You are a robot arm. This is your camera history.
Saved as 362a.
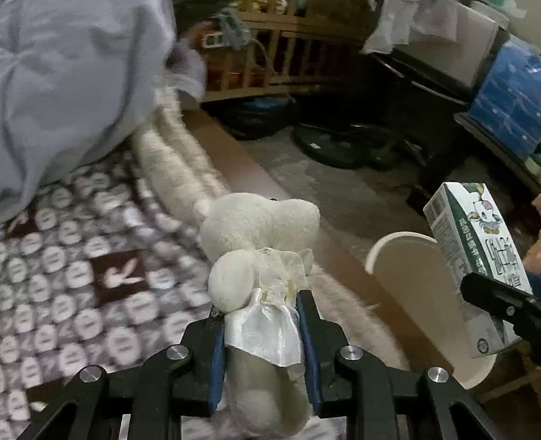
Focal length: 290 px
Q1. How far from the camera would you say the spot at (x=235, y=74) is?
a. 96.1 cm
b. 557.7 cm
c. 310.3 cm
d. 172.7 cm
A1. a

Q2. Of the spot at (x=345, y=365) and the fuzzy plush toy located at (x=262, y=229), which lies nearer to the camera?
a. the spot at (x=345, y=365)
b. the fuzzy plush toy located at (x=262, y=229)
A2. a

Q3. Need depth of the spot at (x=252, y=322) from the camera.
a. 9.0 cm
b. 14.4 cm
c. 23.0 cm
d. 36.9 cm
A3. a

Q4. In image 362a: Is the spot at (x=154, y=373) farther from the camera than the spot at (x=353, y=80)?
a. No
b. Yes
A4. a

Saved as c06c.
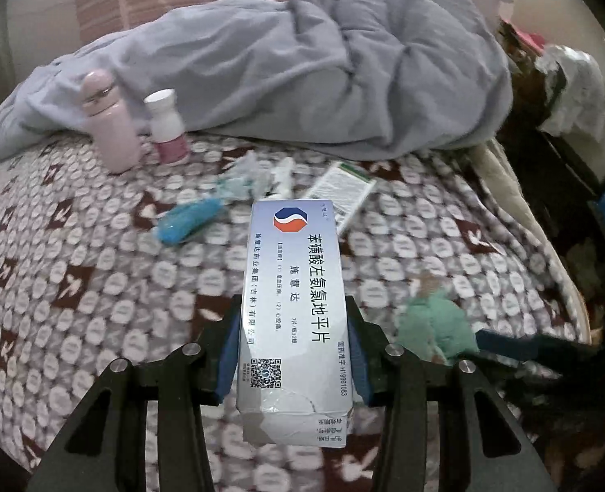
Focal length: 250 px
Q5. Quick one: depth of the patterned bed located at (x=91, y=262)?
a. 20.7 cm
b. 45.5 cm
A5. a

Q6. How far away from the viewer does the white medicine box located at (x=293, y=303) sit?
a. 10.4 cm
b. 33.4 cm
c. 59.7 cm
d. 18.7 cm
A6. a

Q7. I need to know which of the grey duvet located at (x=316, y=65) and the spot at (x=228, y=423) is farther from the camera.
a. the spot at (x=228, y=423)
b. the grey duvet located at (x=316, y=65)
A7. b

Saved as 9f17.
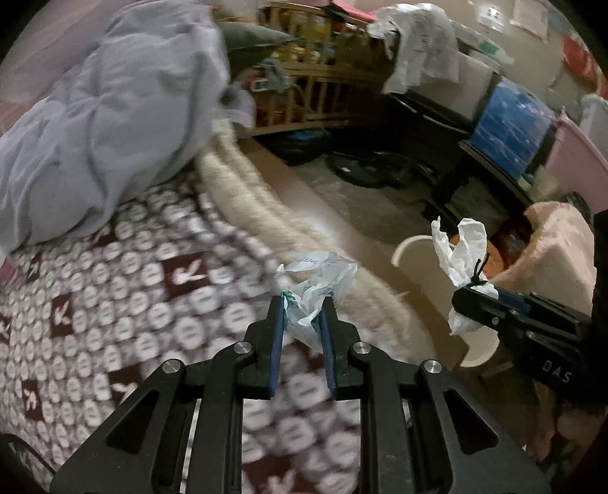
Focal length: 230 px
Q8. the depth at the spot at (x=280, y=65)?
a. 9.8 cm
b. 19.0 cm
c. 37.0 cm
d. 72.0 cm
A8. d

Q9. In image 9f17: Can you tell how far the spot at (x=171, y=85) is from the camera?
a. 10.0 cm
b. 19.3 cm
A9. b

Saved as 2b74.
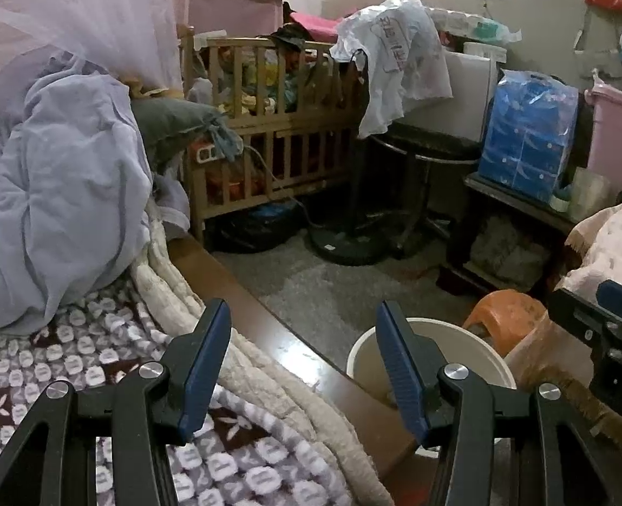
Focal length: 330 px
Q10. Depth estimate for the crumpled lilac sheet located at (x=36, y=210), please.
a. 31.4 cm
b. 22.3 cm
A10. a

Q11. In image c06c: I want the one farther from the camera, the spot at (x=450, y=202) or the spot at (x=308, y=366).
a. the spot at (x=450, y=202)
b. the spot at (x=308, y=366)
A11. a

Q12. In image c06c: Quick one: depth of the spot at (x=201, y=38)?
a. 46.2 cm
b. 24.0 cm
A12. b

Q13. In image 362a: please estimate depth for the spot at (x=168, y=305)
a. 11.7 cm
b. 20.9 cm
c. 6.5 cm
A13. b

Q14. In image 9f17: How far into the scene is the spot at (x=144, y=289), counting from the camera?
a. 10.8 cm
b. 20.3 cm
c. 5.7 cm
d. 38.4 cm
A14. b

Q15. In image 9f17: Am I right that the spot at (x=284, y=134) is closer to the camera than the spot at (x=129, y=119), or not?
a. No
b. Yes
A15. a

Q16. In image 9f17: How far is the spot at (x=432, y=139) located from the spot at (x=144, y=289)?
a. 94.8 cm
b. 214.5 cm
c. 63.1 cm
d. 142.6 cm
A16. d

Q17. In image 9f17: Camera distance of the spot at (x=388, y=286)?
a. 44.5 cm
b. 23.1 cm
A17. b

